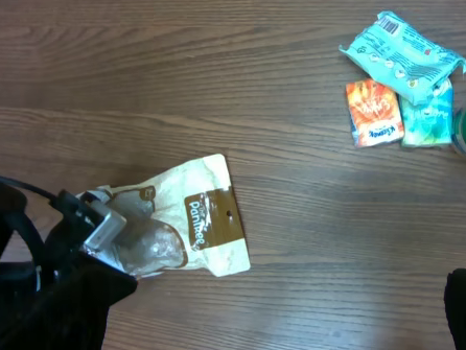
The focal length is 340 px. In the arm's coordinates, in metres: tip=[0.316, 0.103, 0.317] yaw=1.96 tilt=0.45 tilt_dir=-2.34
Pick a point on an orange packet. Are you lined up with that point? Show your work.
Orange packet: pixel (372, 97)
Where the gripper would land: (335, 183)
Error right in the image ≈ 0.041 m
Error up in the image ≈ 0.100 m
Image right, in the arm's axes = (cos(yaw), sin(yaw)) = (cos(1.96), sin(1.96)) = (-0.379, 0.925)
Image up, in the arm's axes = (-sin(yaw), cos(yaw)) = (-0.925, -0.379)
Move = error right × image right + error up × image up = 0.041 × (-0.379, 0.925) + 0.100 × (-0.925, -0.379) = (-0.108, 0.000) m
New position = tip + move = (0.316, 0.103) + (-0.108, 0.000) = (0.208, 0.103) m
Distance to move = √((-0.108)² + 0.000²) = 0.108 m
Lined up (within 0.02 m)? 0.108 ≥ 0.02, so no
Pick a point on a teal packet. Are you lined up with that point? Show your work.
Teal packet: pixel (402, 59)
Where the gripper would land: (335, 183)
Error right in the image ≈ 0.071 m
Error up in the image ≈ 0.138 m
Image right, in the arm's axes = (cos(yaw), sin(yaw)) = (cos(1.96), sin(1.96)) = (-0.379, 0.925)
Image up, in the arm's axes = (-sin(yaw), cos(yaw)) = (-0.925, -0.379)
Move = error right × image right + error up × image up = 0.071 × (-0.379, 0.925) + 0.138 × (-0.925, -0.379) = (-0.155, 0.013) m
New position = tip + move = (0.316, 0.103) + (-0.155, 0.013) = (0.161, 0.116) m
Distance to move = √((-0.155)² + 0.013²) = 0.156 m
Lined up (within 0.02 m)? 0.156 ≥ 0.02, so no
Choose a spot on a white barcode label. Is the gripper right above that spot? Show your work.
White barcode label: pixel (386, 22)
Where the gripper would land: (335, 183)
Error right in the image ≈ 0.055 m
Error up in the image ≈ 0.183 m
Image right, in the arm's axes = (cos(yaw), sin(yaw)) = (cos(1.96), sin(1.96)) = (-0.379, 0.925)
Image up, in the arm's axes = (-sin(yaw), cos(yaw)) = (-0.925, -0.379)
Move = error right × image right + error up × image up = 0.055 × (-0.379, 0.925) + 0.183 × (-0.925, -0.379) = (-0.190, -0.018) m
New position = tip + move = (0.316, 0.103) + (-0.190, -0.018) = (0.126, 0.085) m
Distance to move = √((-0.190)² + (-0.018)²) = 0.191 m
Lined up (within 0.02 m)? 0.191 ≥ 0.02, so no
